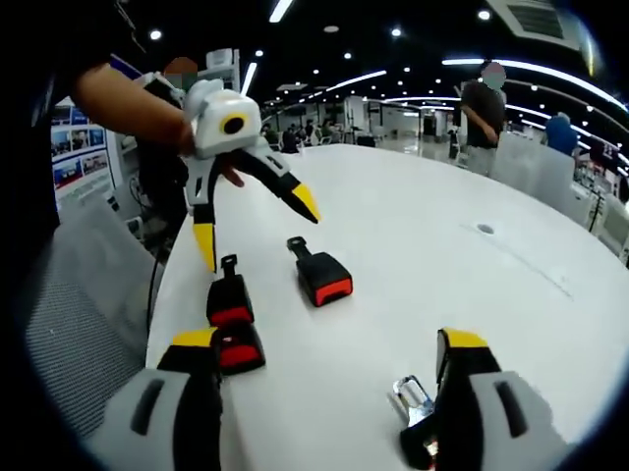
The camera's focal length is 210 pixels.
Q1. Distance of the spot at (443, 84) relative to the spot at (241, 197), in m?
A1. As the crow flies, the spot at (241, 197) to the spot at (443, 84) is 6.26 metres.

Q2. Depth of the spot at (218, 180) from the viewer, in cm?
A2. The spot at (218, 180) appears at a camera distance of 92 centimetres.

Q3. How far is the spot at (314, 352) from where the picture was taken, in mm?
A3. Seen from the camera, the spot at (314, 352) lies at a depth of 175 millimetres.

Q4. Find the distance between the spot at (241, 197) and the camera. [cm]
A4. The spot at (241, 197) lies at roughly 60 centimetres from the camera.

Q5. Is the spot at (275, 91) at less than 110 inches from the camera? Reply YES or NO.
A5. NO.

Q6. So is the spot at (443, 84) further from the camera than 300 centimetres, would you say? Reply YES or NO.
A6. YES.

